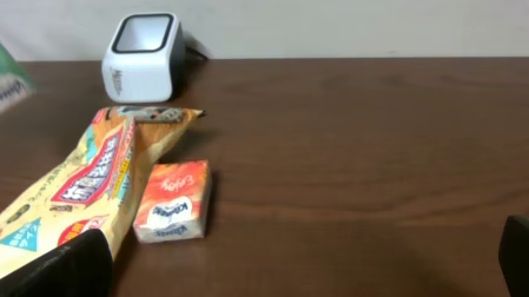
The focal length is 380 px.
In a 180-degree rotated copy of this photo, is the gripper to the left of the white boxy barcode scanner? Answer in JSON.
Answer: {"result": "yes"}
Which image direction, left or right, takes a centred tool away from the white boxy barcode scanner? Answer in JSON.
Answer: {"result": "right"}
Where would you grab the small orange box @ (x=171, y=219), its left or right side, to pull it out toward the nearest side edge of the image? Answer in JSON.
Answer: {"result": "left"}
